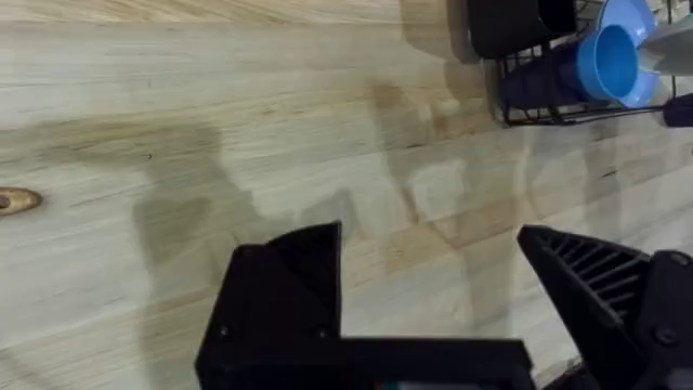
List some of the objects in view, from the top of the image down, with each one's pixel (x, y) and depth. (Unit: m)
- black plastic container: [498, 28]; 0.411 m
- blue cup: [603, 65]; 0.442 m
- black wire dish rack: [551, 114]; 0.461 m

